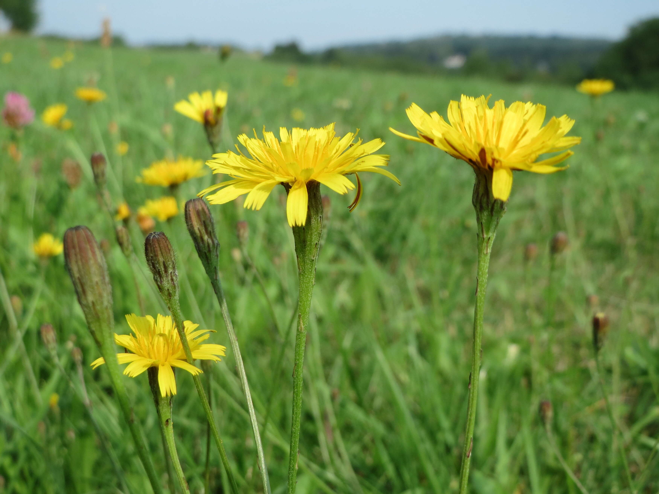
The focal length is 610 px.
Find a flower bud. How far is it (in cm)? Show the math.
Pixel: (90, 280)
Edges: (76, 227), (105, 339)
Span in the image = √((105 − 76)² + (339 − 227)²) = 116 px
True span ≈ 1.6 cm
Depth = focal length × true span ÷ span in the image = 610 × 1.6 ÷ 116 = 8.4 cm
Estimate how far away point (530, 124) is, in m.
0.086
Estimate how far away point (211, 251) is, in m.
0.092
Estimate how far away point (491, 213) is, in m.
0.084
